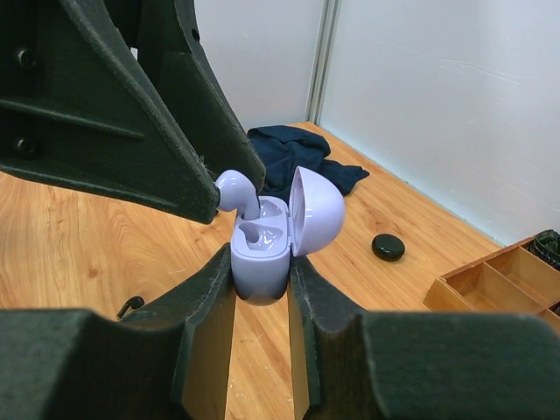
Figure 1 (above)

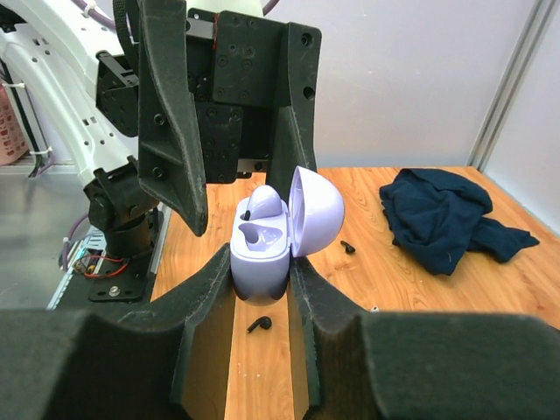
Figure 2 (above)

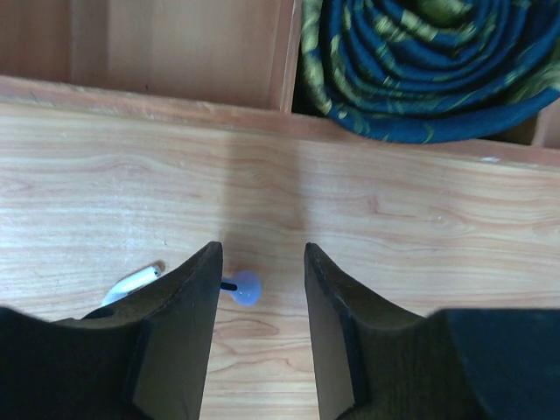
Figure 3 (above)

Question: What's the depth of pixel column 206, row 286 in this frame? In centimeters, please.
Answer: 11.6 cm

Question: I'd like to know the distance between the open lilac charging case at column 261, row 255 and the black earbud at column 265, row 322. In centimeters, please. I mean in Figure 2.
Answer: 35.0 cm

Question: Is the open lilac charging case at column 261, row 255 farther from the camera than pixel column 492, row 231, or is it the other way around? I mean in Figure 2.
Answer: Pixel column 492, row 231

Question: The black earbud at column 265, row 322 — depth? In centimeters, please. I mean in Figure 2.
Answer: 43.4 cm

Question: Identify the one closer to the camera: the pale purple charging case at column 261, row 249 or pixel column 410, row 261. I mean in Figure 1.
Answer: The pale purple charging case at column 261, row 249

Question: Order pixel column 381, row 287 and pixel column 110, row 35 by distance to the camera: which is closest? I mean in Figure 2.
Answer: Pixel column 110, row 35

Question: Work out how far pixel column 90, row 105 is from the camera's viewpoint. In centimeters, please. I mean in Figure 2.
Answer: 42.2 cm

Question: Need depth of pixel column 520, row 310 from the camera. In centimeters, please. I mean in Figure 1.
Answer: 42.2 cm

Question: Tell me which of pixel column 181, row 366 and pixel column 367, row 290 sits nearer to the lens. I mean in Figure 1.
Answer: Pixel column 181, row 366

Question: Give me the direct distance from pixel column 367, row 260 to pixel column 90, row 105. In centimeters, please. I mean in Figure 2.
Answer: 45.1 cm

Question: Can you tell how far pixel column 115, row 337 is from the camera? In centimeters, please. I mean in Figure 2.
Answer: 4.2 cm

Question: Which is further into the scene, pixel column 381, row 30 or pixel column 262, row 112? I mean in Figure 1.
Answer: Pixel column 262, row 112

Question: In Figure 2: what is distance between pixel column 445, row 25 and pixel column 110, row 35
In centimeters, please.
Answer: 64.3 cm

